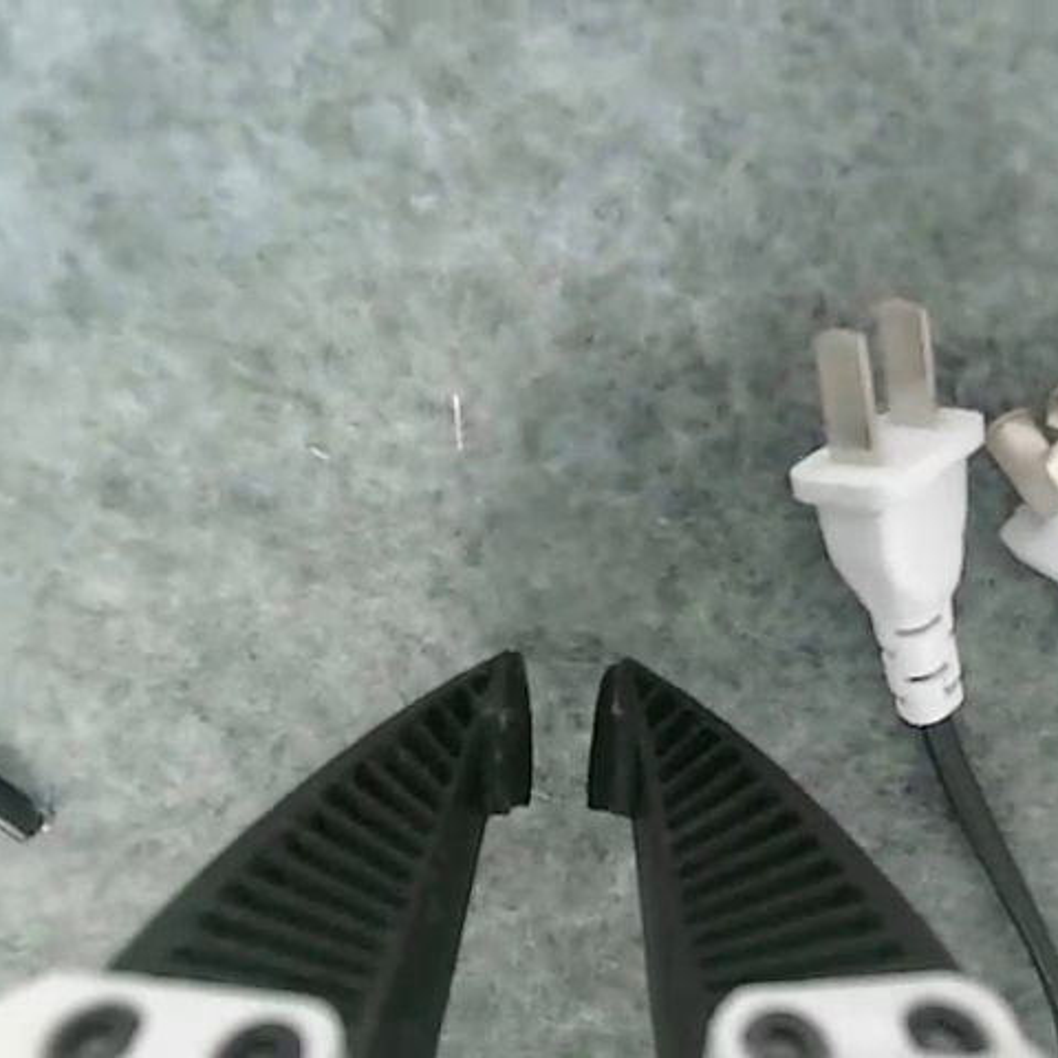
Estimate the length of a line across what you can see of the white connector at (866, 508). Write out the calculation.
True size ≈ 1.9 cm
Opposite edges: (814, 505), (963, 516)
Size in pixels = sqrt((963 - 814)^2 + (516 - 505)^2) = 149 px
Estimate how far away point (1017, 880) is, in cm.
13.7
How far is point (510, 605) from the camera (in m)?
0.132
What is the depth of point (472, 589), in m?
0.131
